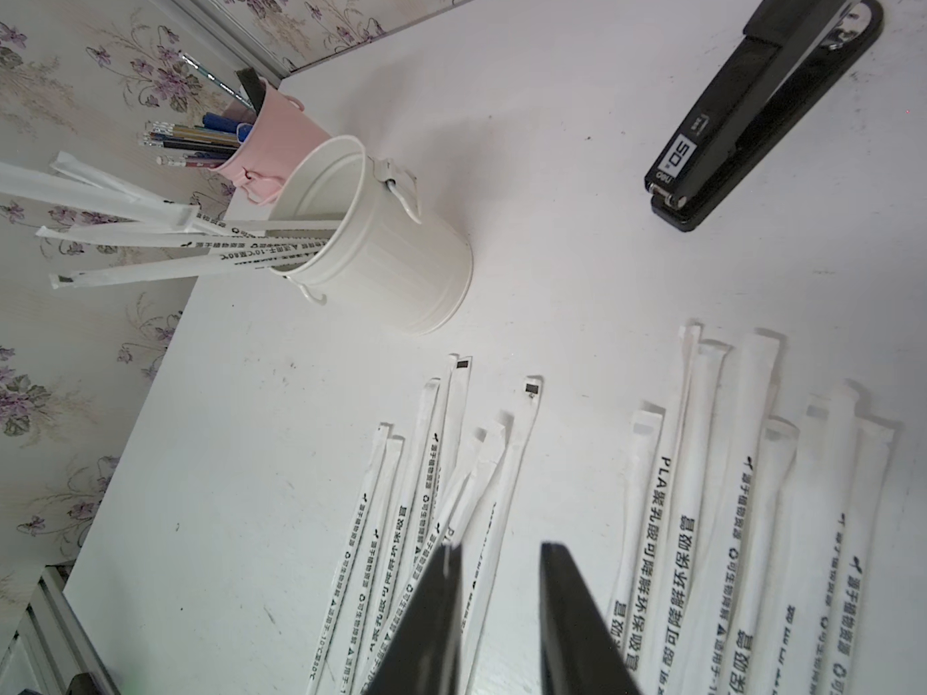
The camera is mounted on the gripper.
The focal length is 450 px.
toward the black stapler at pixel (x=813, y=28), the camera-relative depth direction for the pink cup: closer
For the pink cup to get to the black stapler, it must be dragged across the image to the right.
